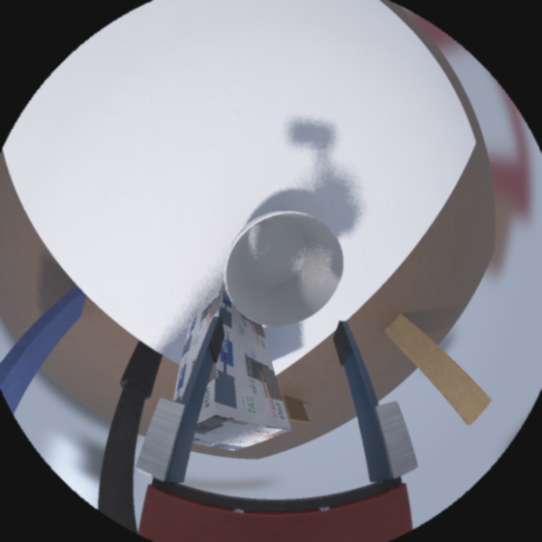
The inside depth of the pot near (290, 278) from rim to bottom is 8 centimeters.
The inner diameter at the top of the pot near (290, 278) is 13 centimeters.
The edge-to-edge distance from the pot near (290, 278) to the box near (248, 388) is 2 centimeters.
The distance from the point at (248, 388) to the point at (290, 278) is 18 centimeters.
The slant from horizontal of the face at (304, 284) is 74 degrees.
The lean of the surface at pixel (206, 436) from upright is 90 degrees.
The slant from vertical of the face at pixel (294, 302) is 10 degrees.
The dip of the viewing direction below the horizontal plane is 65 degrees.
